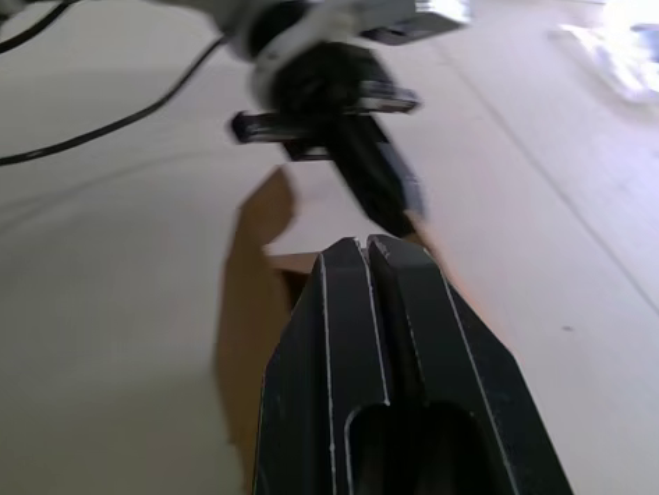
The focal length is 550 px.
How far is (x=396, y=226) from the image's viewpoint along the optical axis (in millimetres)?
233

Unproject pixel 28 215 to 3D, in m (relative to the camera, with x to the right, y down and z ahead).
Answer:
(-0.171, -0.018, 0.307)

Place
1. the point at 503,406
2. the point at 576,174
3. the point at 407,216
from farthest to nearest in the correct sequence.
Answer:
1. the point at 576,174
2. the point at 407,216
3. the point at 503,406

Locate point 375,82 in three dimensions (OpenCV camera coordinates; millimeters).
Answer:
(21, -74, 242)

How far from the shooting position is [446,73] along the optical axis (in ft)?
1.59

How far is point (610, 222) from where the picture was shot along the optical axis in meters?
0.37

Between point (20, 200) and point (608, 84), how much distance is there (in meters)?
0.49

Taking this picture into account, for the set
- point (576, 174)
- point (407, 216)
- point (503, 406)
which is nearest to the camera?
point (503, 406)

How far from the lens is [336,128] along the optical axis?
0.25 meters

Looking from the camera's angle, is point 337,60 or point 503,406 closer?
point 503,406

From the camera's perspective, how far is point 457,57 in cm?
50.8

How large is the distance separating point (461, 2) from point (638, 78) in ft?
1.19

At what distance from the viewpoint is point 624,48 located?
1.763 ft

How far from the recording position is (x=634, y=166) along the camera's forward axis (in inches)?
16.36

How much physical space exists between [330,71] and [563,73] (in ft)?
1.17

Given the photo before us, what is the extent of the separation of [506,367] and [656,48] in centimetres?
61.5

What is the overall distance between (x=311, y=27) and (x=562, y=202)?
0.23 meters

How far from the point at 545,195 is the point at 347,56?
0.21 m

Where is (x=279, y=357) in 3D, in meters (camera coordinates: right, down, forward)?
(-0.006, 0.013, 0.067)

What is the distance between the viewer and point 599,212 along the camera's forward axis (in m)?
0.37

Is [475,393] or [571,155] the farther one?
[571,155]

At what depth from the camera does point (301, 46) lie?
24.1 centimetres
